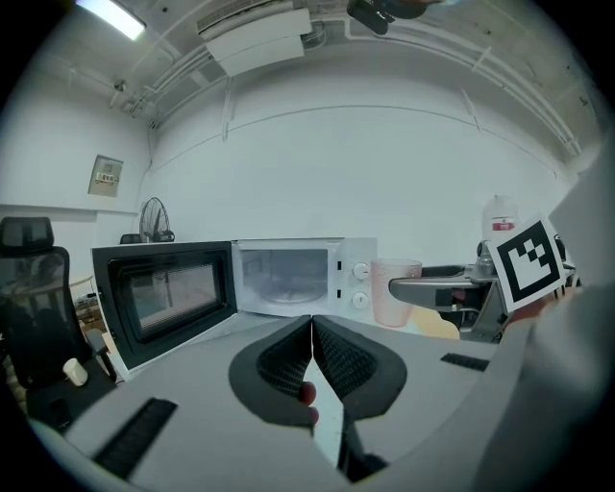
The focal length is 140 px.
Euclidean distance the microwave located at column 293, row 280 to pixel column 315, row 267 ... 12.1 centimetres.
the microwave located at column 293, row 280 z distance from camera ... 66.6 centimetres.
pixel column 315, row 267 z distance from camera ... 65.0 centimetres.
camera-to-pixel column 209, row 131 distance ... 115.7 centimetres.
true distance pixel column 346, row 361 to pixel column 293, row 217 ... 103.0 centimetres.
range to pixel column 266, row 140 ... 106.3 centimetres.
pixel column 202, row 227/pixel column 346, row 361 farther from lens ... Pixel column 202, row 227.
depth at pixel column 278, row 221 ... 107.4 centimetres.
